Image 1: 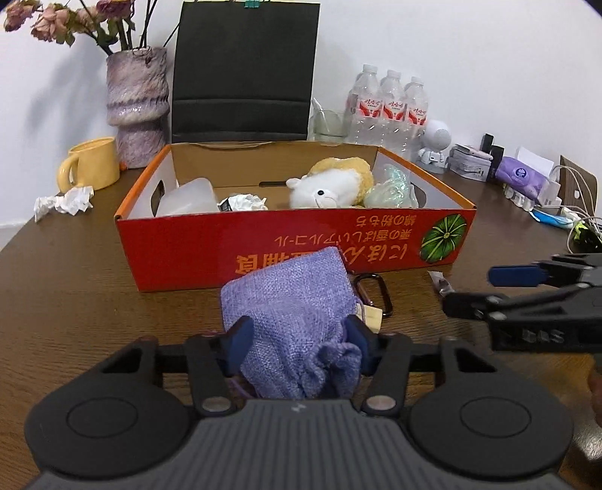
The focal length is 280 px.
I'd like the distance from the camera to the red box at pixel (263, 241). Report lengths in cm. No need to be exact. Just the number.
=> 21
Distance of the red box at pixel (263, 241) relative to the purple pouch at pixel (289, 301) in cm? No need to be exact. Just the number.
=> 6
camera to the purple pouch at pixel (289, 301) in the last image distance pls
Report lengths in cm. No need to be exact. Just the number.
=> 17
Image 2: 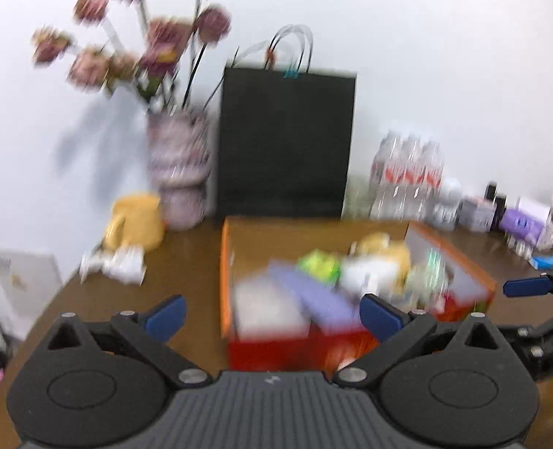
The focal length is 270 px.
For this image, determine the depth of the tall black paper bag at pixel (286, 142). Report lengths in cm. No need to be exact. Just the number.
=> 50
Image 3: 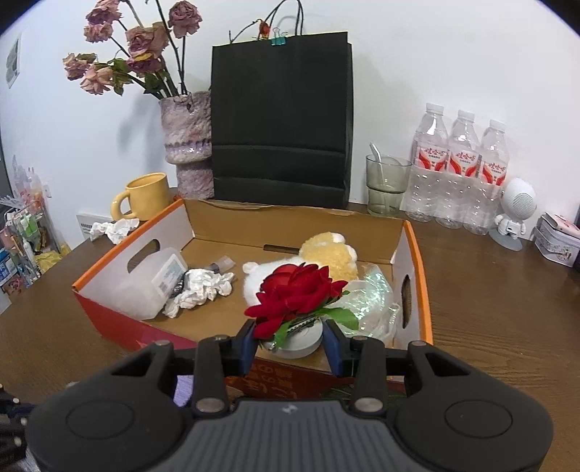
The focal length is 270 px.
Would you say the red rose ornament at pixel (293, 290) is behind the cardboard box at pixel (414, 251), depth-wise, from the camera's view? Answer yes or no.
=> No.
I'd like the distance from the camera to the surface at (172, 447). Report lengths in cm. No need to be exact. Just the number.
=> 4
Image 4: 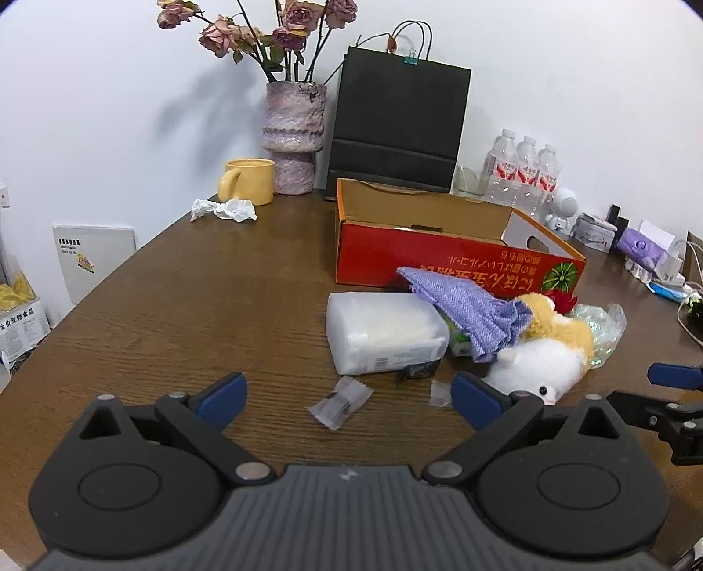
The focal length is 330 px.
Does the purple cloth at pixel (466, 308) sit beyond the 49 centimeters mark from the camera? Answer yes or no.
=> No.
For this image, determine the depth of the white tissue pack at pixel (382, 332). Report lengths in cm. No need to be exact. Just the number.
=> 23
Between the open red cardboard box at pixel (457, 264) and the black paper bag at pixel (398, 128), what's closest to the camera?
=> open red cardboard box
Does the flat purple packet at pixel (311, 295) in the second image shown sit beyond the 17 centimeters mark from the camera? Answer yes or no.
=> Yes.
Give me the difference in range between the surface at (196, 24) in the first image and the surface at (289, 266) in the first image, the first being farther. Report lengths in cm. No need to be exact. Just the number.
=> 14
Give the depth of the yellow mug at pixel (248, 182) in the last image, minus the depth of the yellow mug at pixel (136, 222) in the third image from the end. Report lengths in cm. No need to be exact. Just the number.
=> 12
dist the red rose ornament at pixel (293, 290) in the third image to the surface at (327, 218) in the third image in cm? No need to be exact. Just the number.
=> 23
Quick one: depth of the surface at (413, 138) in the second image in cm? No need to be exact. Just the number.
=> 60
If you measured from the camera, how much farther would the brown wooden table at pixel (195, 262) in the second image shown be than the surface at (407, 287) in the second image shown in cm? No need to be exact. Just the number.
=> 8
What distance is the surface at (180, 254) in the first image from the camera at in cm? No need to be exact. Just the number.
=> 20
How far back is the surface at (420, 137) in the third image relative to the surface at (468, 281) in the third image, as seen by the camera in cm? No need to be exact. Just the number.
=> 7
